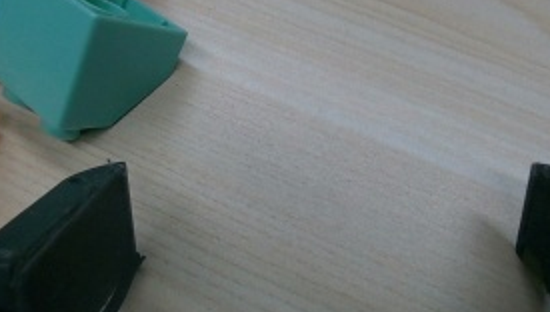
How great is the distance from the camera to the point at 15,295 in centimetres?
5.3

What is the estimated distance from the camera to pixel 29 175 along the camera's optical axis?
111 millimetres

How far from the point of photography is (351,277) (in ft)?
0.318

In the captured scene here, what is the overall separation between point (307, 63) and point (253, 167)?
0.036 meters

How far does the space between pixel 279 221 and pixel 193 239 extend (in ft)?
0.067

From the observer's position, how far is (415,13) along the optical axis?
0.437 ft

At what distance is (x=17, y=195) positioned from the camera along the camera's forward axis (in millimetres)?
108

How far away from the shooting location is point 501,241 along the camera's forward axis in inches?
3.92

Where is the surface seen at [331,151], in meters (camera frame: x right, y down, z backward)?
(0.015, -0.001, -0.112)

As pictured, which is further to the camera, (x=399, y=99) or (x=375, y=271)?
(x=399, y=99)

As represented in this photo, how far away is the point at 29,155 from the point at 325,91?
8.0cm

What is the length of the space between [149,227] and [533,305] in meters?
0.088

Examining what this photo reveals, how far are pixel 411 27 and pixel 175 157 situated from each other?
3.14 inches

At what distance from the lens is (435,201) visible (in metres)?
0.105

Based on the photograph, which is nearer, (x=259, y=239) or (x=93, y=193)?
(x=93, y=193)

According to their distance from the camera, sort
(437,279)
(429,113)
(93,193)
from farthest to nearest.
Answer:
1. (429,113)
2. (437,279)
3. (93,193)

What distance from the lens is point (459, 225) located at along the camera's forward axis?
4.00 inches

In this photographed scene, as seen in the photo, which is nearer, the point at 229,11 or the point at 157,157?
the point at 157,157

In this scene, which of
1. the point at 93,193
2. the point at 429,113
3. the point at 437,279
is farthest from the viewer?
the point at 429,113

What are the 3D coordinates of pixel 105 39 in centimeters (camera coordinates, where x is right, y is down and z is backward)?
(-3.8, -2.6, -9.7)

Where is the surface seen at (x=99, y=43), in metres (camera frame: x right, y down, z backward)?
(-0.039, -0.025, -0.097)

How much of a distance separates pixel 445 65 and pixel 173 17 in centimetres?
8.3

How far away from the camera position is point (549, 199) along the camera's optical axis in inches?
3.02
